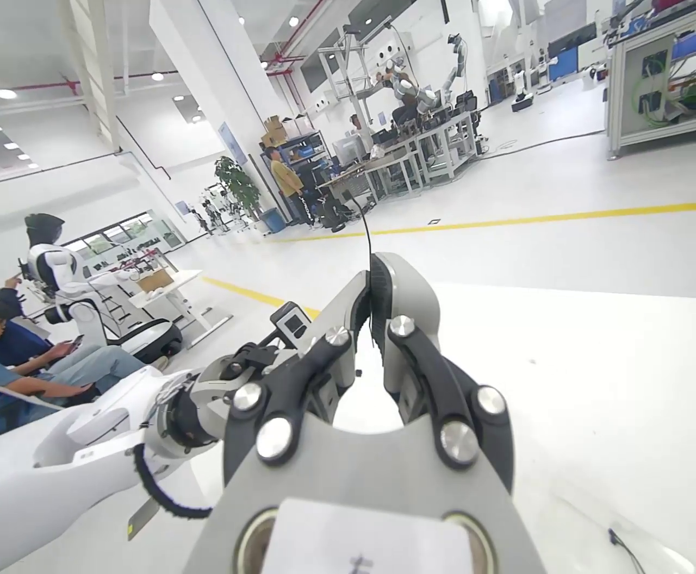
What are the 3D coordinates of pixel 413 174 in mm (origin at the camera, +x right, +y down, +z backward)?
(758, -1594, -4117)

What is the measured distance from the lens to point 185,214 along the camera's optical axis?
239.49 inches

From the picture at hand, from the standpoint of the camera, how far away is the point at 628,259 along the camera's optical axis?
51.91 inches

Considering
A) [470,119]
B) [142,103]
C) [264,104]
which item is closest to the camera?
[470,119]

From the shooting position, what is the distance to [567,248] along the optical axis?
1577 millimetres

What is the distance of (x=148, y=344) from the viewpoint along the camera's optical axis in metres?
2.202

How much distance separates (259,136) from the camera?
4983 millimetres

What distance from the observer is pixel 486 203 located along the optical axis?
2.631 metres

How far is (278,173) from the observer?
164.19 inches

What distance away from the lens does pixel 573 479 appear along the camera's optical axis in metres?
0.255

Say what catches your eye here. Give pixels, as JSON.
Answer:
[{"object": "zip tie", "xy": [348, 195]}]

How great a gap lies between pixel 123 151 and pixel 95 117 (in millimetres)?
809

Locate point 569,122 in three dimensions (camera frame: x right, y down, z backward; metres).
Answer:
(3.133, -2.292, -3.799)

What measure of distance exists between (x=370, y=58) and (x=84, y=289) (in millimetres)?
5068

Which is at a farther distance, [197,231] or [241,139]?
[197,231]

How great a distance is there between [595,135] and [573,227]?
2.340 m

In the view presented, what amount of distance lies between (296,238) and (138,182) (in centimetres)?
427.0

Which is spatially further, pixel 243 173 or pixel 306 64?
pixel 306 64
